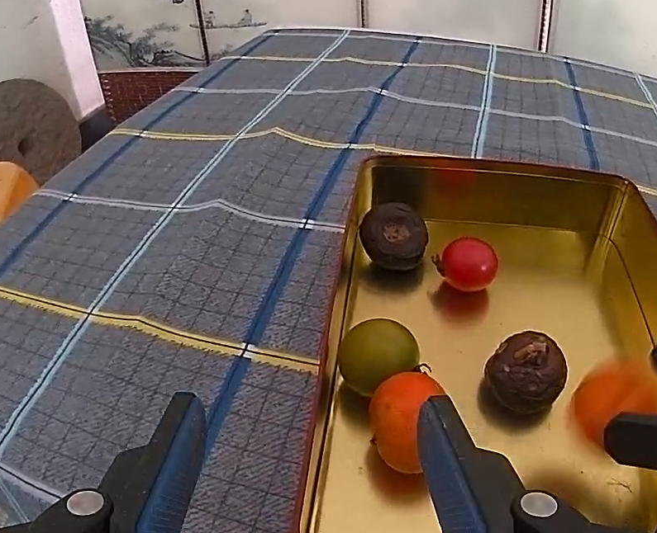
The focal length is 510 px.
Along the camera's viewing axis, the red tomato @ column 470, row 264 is 26 cm out.
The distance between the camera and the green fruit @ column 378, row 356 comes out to 21 cm.
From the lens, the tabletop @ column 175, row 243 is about 32 cm away.
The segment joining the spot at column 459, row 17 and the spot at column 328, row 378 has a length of 104 cm.
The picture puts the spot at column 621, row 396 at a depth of 16 cm.
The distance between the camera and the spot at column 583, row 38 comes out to 85 cm.
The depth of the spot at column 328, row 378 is 21 cm.
